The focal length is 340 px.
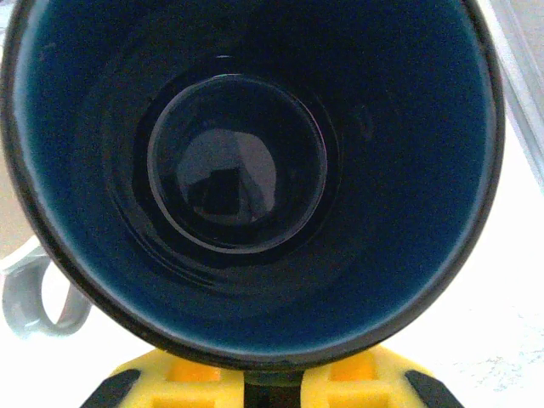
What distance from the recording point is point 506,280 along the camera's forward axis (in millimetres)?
226

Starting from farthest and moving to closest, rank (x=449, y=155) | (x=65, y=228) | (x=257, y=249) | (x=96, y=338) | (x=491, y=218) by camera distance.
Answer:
(x=491, y=218) > (x=96, y=338) > (x=257, y=249) > (x=449, y=155) > (x=65, y=228)

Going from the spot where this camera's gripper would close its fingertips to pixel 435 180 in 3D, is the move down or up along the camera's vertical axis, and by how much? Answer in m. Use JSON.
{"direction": "up", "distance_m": 0.042}

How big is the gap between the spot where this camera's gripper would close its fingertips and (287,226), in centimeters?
4.8

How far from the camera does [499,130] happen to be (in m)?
0.065

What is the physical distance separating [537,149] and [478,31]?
22.3 centimetres

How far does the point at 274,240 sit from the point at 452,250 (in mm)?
76

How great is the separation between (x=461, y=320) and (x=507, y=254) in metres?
0.054

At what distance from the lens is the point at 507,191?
0.742 feet

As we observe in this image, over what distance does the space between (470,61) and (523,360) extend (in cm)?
24.7

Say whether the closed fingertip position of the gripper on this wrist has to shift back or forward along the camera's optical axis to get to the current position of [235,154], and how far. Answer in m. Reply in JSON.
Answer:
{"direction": "forward", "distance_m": 0.039}

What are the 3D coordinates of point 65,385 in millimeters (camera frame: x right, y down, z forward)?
(-127, 110, 203)

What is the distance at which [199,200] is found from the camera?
13.1cm

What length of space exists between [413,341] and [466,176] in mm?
188

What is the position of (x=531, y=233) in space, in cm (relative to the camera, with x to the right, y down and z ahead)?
(17.8, 1.8, 22.7)

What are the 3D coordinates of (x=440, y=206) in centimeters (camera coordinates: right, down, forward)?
(3.7, 0.0, 7.2)

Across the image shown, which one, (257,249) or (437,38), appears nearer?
(437,38)

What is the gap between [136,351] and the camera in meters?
0.206

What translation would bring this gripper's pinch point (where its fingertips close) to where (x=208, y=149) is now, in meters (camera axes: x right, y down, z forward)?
(-0.025, -0.059, 0.038)

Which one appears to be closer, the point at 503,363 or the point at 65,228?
the point at 65,228

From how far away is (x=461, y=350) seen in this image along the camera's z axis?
223 mm

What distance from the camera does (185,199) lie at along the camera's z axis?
130 millimetres

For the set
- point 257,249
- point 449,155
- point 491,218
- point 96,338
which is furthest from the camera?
point 491,218

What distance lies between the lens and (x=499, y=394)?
0.738ft

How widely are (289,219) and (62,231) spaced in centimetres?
8.9

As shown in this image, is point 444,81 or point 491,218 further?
point 491,218

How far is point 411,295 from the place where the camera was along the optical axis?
6.2 centimetres
